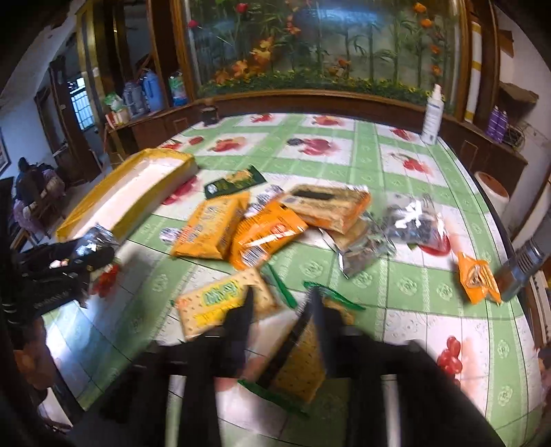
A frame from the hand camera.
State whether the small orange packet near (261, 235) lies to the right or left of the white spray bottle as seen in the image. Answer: Left.
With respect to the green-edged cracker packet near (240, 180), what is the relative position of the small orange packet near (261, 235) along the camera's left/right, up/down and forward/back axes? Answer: Right by 4.3 centimeters, down by 8.6 centimeters, back by 9.8 centimeters.
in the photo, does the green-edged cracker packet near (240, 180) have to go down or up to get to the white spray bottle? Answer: Up.
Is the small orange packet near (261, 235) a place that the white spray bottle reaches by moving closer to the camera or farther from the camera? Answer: Closer.
